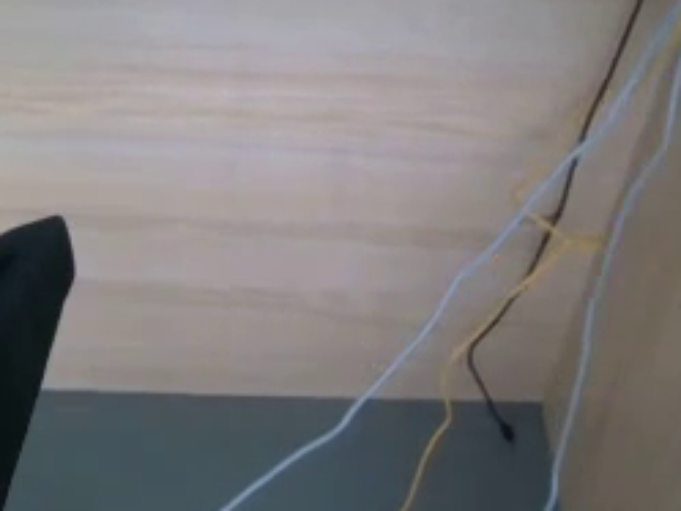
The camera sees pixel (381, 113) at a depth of 0.971 m.
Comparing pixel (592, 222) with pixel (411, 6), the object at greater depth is pixel (592, 222).
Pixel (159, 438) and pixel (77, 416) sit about 0.119 m from each other.
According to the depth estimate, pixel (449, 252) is 1.108 m from the camera.
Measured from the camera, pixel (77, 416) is 1.260 m away.
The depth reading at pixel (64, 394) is 1.284 m.
